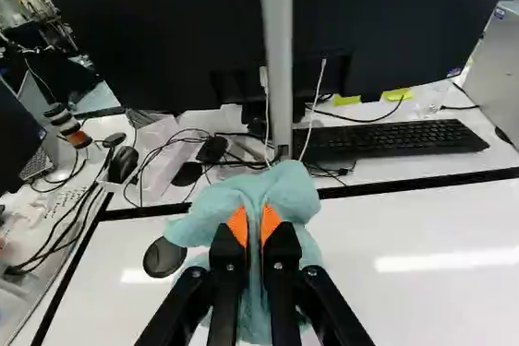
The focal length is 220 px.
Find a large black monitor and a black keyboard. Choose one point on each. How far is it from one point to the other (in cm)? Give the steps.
Large black monitor: at (161, 22), depth: about 36.7 cm
Black keyboard: at (391, 140), depth: about 52.2 cm
Gap in the image plane: about 51.0 cm
Depth gap = 52.2 - 36.7 = 15.5 cm
Total distance = sqrt(gap in the image plane^2 + depth gap^2) = sqrt(51.0^2 + 15.5^2) = 53.3 cm
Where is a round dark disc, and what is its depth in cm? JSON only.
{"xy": [163, 257], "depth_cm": 42.4}
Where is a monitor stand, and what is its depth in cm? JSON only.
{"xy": [278, 51], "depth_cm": 31.5}
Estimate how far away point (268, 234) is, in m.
0.147
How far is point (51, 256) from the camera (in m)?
0.494
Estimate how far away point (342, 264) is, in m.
0.375
